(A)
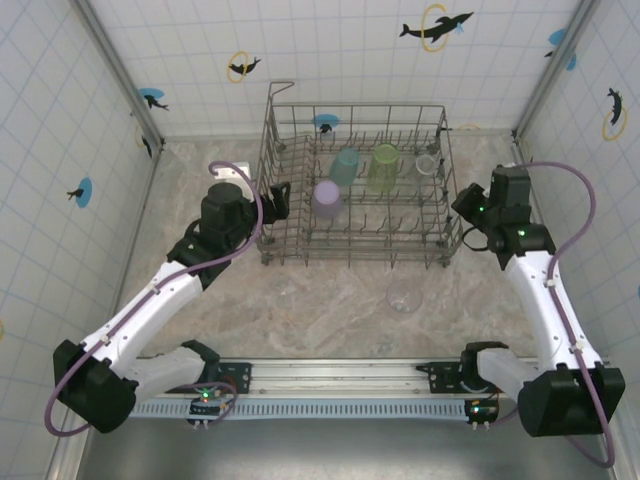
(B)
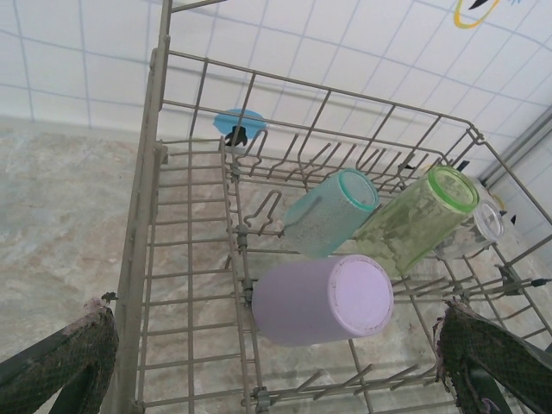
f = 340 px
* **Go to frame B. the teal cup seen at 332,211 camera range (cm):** 36
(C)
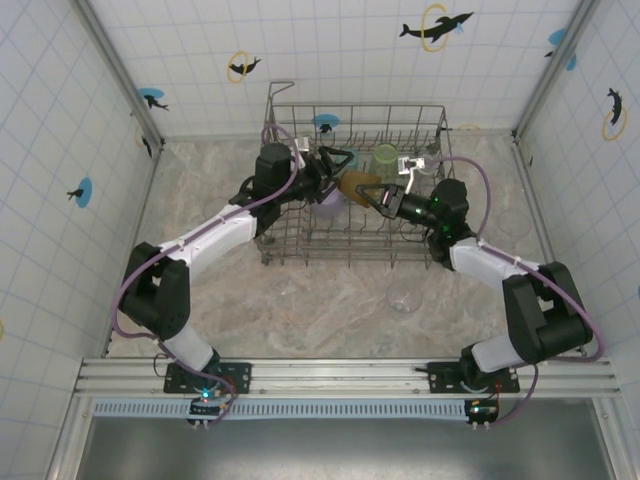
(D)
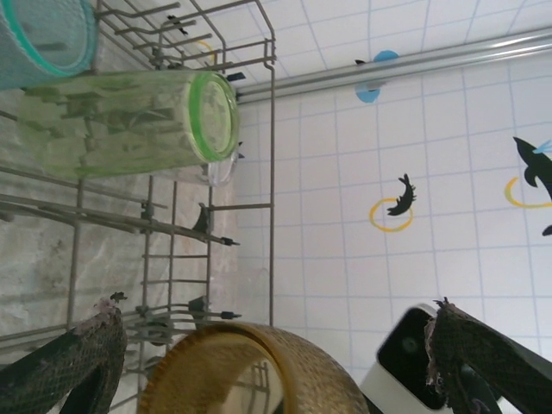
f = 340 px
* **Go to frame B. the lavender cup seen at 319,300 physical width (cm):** 7
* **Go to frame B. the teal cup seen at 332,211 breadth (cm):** 7
